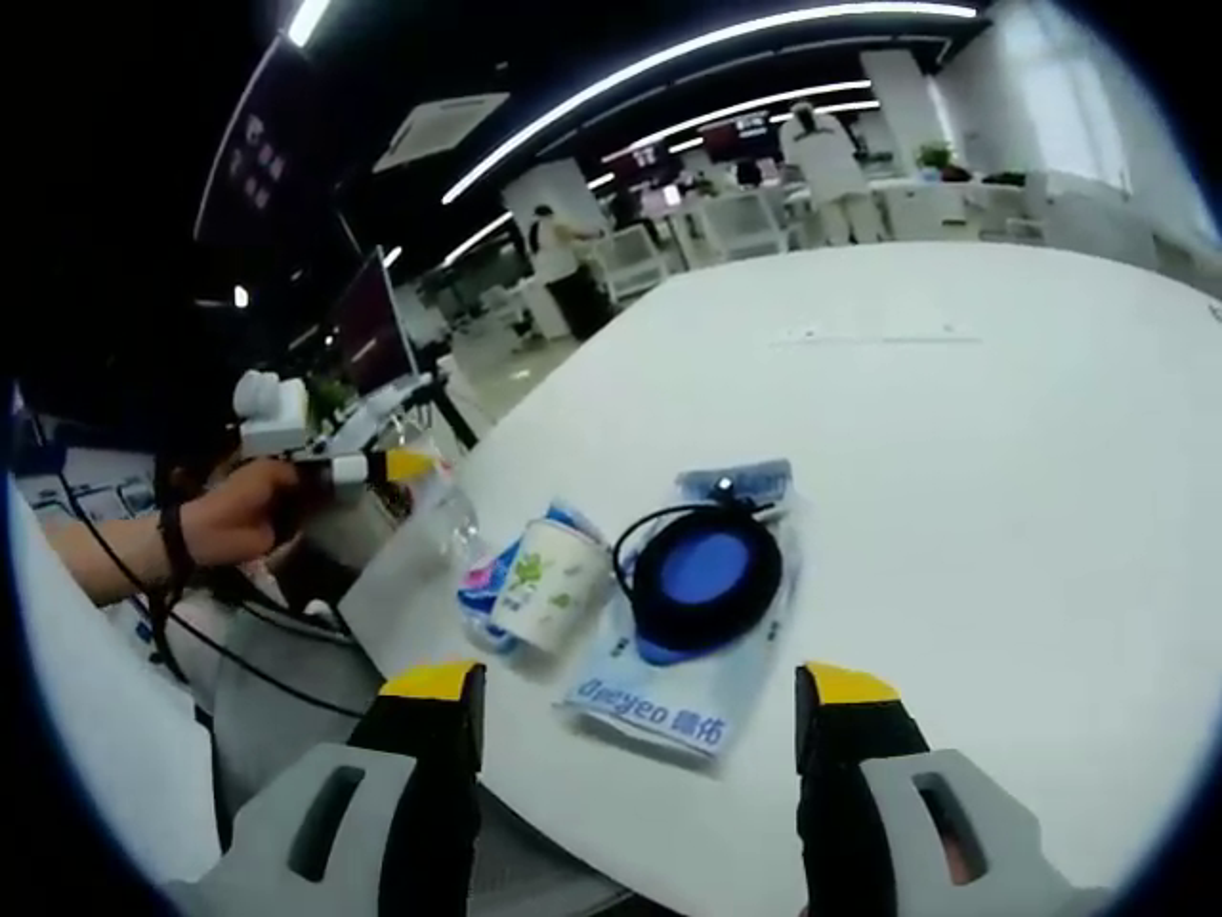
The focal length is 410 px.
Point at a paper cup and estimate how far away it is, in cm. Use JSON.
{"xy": [562, 568], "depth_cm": 26.6}
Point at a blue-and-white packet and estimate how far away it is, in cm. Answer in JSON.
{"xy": [690, 705], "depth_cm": 19.8}
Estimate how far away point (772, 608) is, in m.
0.22
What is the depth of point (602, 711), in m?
0.20
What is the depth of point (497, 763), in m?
0.22
